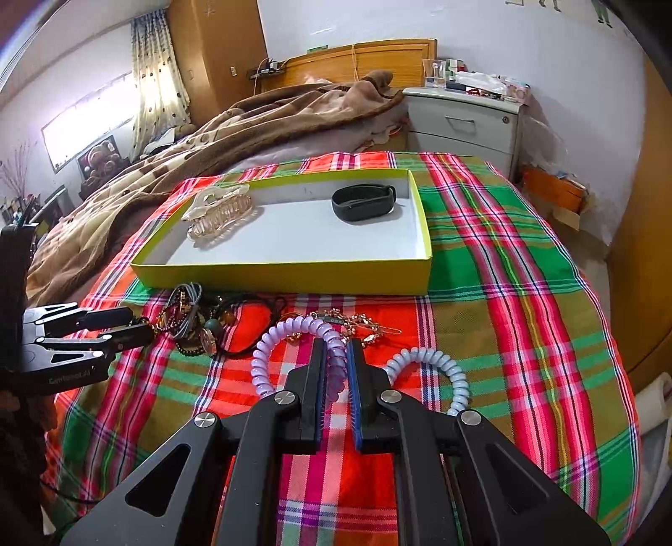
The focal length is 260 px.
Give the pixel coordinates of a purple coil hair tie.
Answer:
[294,336]

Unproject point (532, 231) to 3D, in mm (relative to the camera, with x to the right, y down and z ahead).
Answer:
(201, -51, 202)

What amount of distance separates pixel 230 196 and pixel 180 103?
256.4cm

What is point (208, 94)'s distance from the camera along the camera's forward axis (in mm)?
1456

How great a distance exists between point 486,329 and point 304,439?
0.136 meters

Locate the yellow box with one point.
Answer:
(294, 275)

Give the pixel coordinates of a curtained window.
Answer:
(151,84)

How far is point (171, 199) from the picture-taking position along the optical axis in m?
0.407

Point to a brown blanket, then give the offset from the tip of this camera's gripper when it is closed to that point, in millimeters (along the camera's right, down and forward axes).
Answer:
(235, 126), offset (-428, -708, 784)

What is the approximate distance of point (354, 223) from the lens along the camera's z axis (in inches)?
9.48

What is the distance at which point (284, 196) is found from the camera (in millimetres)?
291

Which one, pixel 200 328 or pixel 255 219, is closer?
pixel 200 328

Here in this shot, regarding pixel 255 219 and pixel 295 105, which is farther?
pixel 295 105

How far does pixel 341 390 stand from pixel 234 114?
1.511 metres

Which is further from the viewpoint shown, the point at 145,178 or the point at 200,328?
the point at 145,178

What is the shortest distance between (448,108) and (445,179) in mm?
596

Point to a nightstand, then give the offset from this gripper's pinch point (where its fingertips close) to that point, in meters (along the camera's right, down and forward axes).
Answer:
(465,122), offset (0.417, -0.544, 0.500)

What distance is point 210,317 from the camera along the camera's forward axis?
6.98 inches

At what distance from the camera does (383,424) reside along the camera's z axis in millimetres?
70

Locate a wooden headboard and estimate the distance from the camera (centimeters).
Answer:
(356,63), 104.3 centimeters

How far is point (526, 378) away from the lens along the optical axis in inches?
4.60

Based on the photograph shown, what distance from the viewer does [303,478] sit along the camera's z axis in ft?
0.337

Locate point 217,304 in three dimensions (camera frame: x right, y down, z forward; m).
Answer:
(-0.090, 0.017, 0.186)
